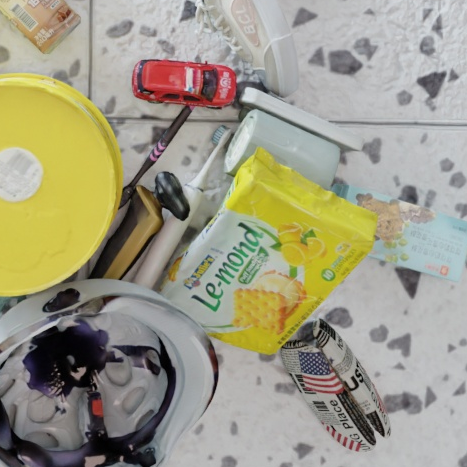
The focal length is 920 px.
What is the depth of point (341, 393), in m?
1.04
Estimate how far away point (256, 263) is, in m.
0.96
